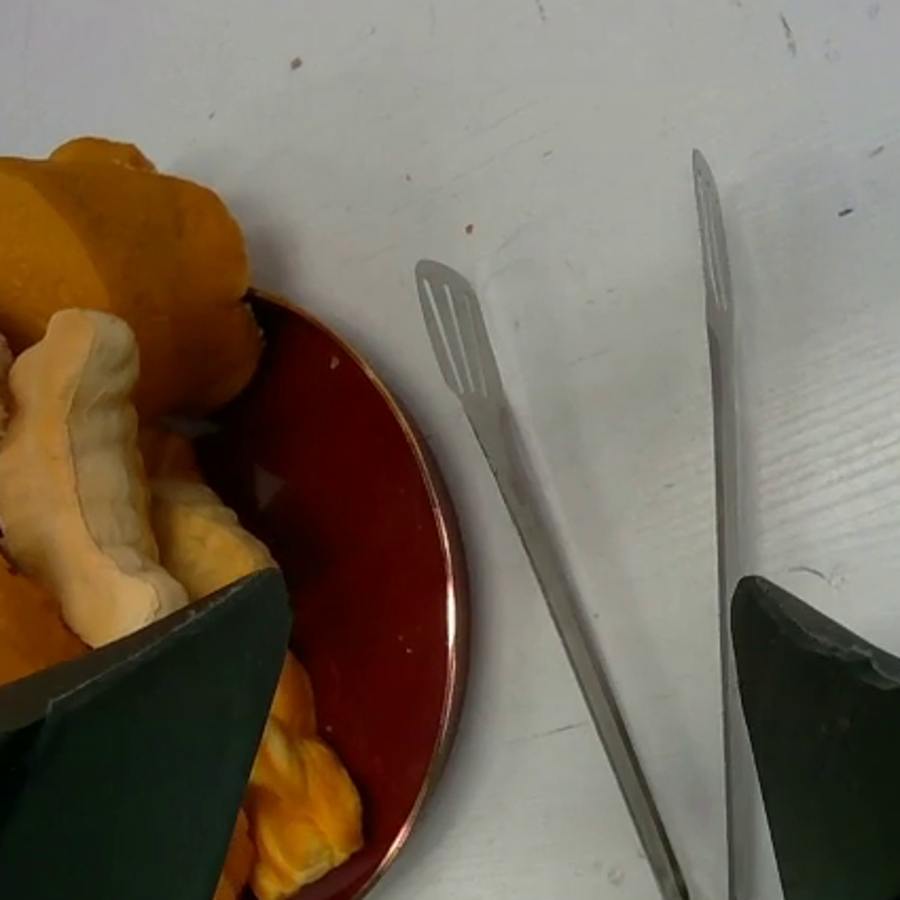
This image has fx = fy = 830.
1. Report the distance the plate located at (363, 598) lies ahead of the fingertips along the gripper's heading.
11.2 centimeters.
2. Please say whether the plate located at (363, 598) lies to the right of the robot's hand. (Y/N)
N.
